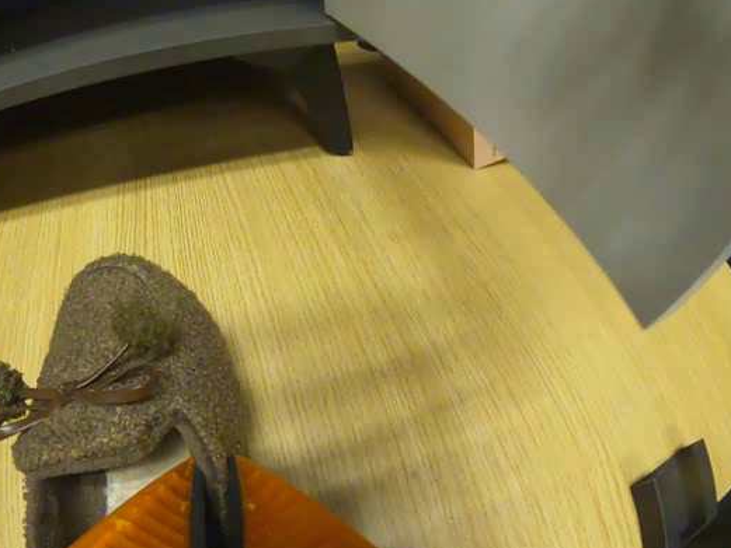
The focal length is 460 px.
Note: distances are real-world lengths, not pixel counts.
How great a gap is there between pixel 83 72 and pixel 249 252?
17.4 centimetres

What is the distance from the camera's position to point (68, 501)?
4.74 inches

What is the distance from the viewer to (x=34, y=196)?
0.991 ft

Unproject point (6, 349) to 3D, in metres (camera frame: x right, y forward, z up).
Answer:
(-0.225, 0.216, -0.061)

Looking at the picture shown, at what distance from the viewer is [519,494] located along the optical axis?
22.1 cm

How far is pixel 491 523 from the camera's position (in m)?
0.209

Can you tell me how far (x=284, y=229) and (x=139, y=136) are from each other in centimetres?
19.6

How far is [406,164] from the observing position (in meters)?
0.374

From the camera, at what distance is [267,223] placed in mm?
314

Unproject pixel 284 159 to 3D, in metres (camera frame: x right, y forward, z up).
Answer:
(-0.065, 0.361, 0.110)

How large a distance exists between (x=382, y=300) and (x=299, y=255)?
0.217ft

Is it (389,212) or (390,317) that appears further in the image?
(389,212)

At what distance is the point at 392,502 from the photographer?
21.0cm

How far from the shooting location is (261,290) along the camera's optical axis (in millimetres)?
279

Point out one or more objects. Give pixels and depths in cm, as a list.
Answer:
- open shoe cabinet [38,34]: 23.6 cm
- wooden floor [431,300]: 29.2 cm

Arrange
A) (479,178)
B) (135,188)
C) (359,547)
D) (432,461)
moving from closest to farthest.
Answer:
1. (359,547)
2. (432,461)
3. (135,188)
4. (479,178)

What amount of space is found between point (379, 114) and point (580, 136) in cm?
31.8

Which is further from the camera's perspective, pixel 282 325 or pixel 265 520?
pixel 282 325
